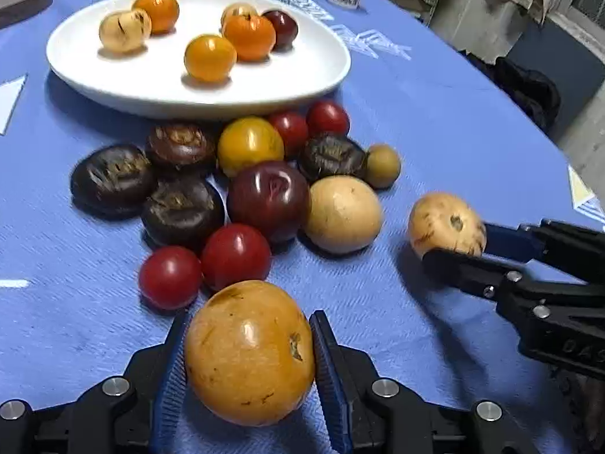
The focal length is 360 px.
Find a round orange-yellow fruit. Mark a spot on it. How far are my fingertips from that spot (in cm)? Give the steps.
Where the fingertips would meet: at (251, 322), depth ≈ 13.1 cm
Round orange-yellow fruit: at (251, 357), depth ≈ 8.9 cm
Ahead = object depth − fingertip depth = 8.9 − 13.1 = -4.2 cm
Right of the fingertips ≈ 0.0 cm
Down from the fingertips ≈ -0.1 cm
Total distance = √(ahead² + right² + down²) = √((-4.2)² + 0.0² + (-0.1)²) = 4.2 cm
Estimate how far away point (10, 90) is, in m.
0.239
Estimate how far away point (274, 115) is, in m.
0.215
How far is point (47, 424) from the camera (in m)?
0.065
